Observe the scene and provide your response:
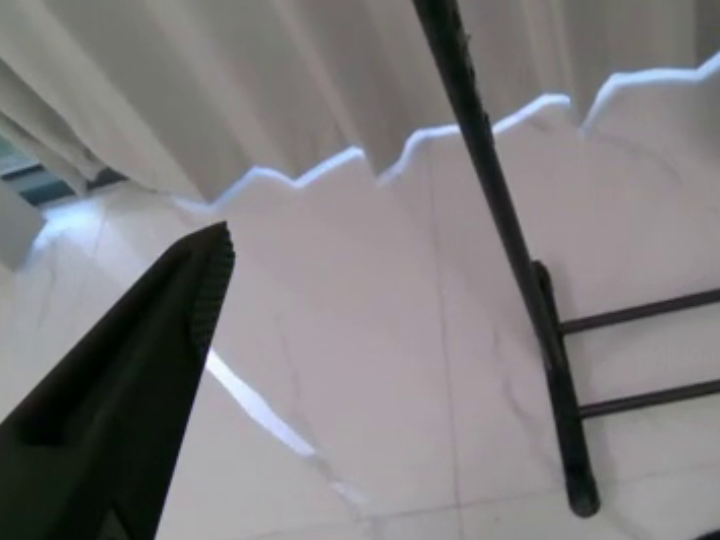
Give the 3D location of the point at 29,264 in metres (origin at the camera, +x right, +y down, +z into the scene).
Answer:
(-0.745, -0.012, 1.573)

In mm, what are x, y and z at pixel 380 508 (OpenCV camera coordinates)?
(31, 339, 939)

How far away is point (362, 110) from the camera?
1.256 m

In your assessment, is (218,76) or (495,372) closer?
(495,372)

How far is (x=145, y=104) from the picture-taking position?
1.285 meters

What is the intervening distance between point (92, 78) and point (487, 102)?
73.9 centimetres

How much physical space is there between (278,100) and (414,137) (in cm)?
28.1

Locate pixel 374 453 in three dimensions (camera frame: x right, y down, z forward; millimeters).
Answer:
(24, 275, 992)

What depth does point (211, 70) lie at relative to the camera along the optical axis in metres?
1.247

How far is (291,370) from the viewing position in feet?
3.735

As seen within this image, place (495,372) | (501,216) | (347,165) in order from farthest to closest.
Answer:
(347,165) > (495,372) > (501,216)

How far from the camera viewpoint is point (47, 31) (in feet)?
3.875

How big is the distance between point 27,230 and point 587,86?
4.195ft

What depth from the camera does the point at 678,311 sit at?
932mm

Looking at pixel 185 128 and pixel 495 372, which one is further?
pixel 185 128

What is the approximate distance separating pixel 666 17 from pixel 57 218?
4.601ft

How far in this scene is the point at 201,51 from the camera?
1.215m

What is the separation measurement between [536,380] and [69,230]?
3.776 feet

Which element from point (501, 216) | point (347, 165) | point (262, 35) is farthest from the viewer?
point (347, 165)

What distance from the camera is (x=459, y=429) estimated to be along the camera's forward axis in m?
0.962

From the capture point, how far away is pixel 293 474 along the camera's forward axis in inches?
40.26

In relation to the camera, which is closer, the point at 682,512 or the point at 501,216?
the point at 501,216

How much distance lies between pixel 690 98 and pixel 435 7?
884 millimetres
